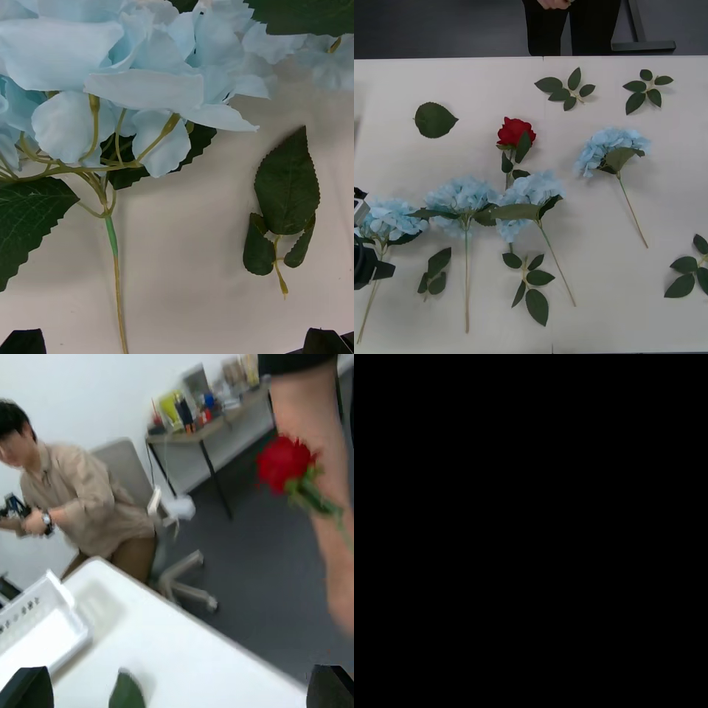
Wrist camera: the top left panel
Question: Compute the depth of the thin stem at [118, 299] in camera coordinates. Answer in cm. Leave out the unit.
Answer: 21.1

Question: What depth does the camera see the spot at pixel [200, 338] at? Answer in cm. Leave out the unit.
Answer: 23.6

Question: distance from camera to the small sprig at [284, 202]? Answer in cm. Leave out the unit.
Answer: 19.3

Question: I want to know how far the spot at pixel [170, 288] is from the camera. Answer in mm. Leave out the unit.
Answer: 219

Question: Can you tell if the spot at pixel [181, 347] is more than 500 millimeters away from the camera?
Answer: No.

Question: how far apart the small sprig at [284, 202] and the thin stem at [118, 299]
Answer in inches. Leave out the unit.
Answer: 5.5

